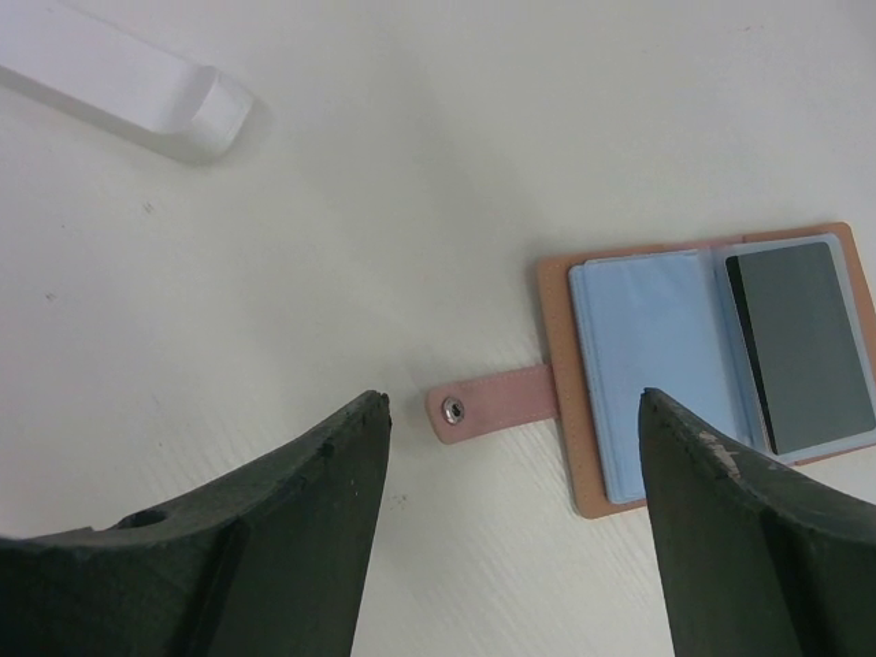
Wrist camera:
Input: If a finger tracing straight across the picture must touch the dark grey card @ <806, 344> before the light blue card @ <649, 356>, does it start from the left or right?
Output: right
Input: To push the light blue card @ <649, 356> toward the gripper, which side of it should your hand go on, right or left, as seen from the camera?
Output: right
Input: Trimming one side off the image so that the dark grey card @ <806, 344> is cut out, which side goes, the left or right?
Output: right
